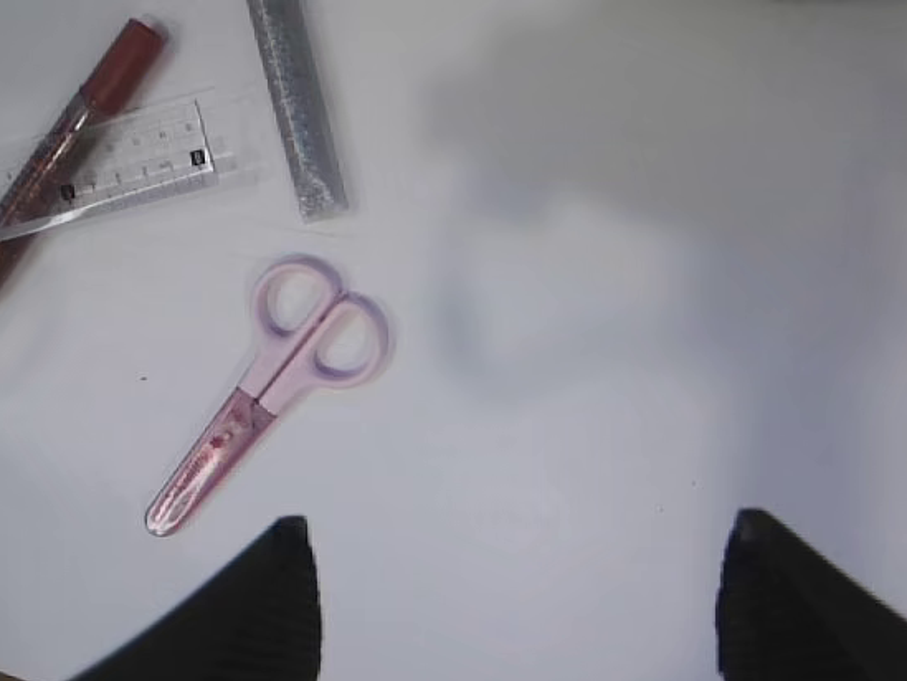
Prompt: Which direction, right or left, would the ruler at 152,156 travel in this view if relocated farther from the gripper on the same side?
Response: left

Prompt: In which direction, leftward or rightward from the camera, would a sideways sweep of the pink scissors at 289,367 bring it into contact with the ruler at 152,156?
Response: leftward

